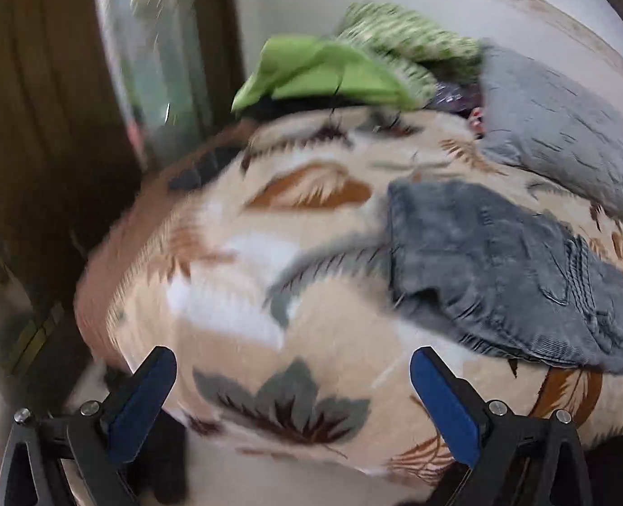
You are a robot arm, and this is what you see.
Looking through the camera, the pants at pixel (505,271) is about 19.0 centimeters away.
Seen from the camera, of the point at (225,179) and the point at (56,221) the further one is the point at (56,221).
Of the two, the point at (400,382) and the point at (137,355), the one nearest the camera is the point at (400,382).
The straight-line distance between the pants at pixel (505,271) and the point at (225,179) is 34.7 centimeters.
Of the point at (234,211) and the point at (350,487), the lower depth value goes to the point at (234,211).
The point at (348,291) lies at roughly 23.8 centimeters from the camera.
